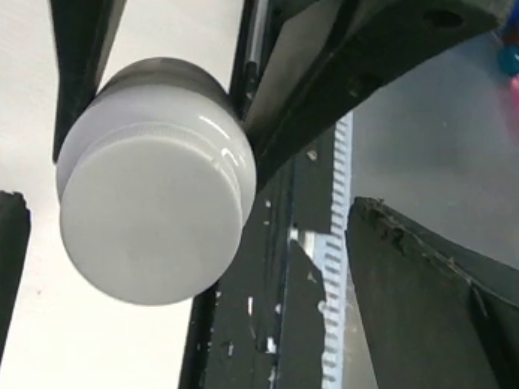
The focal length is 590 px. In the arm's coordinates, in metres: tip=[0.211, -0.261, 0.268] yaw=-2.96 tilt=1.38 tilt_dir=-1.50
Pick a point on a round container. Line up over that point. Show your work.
Round container: pixel (156, 160)
Going straight down, the gripper lands at: (185, 205)
Offset right in the image ≈ -0.020 m
Offset up in the image ≈ -0.001 m
Image right, in the arm's axes = (cos(yaw), sin(yaw)) = (cos(-2.96), sin(-2.96)) = (-0.984, -0.181)
Image up, in the arm's axes = (-sin(yaw), cos(yaw)) = (0.181, -0.984)
Move = offset right × image right + offset up × image up = -0.020 × (-0.984, -0.181) + (-0.001) × (0.181, -0.984) = (0.019, 0.005) m
Goal = tip + move = (0.211, -0.261) + (0.019, 0.005) = (0.230, -0.256) m
Length of the move = √(0.019² + 0.005²) = 0.01965 m
Lined up to begin with (within 0.02 m)? 0.01965 < 0.02, so yes
